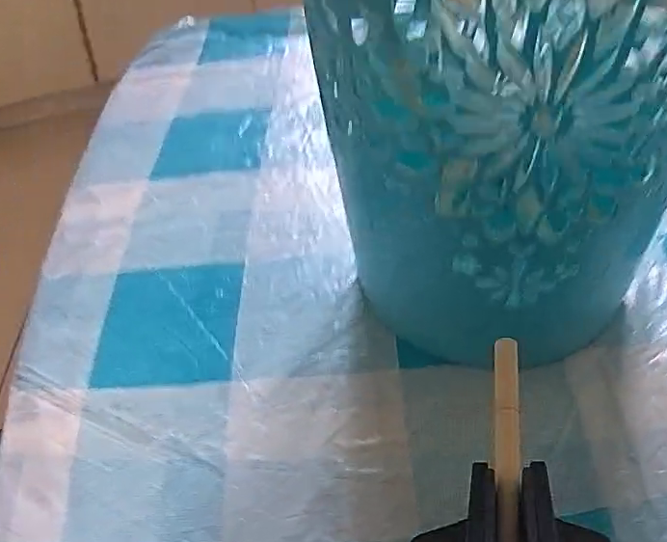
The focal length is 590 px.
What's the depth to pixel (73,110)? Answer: 122.6cm
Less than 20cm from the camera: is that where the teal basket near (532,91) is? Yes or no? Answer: yes
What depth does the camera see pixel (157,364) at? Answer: 20.2cm
